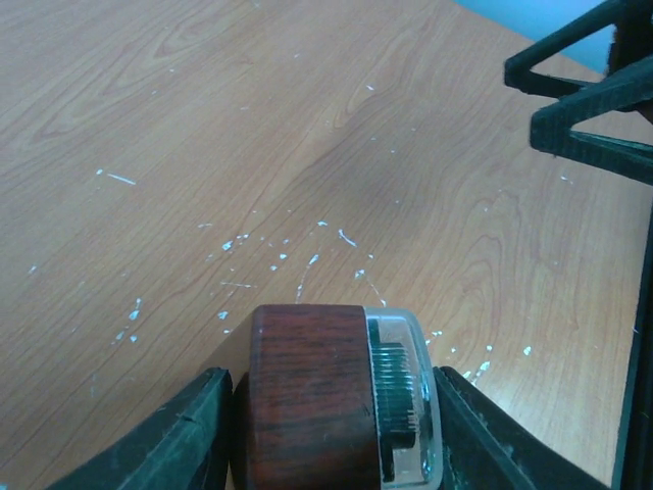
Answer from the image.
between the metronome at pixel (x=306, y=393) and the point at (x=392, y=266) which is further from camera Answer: The point at (x=392, y=266)
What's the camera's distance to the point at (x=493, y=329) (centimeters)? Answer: 31.2 cm
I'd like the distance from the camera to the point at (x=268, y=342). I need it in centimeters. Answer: 8.5 cm
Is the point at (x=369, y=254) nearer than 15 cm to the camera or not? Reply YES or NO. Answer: NO
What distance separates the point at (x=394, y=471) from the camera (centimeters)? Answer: 7.6 cm
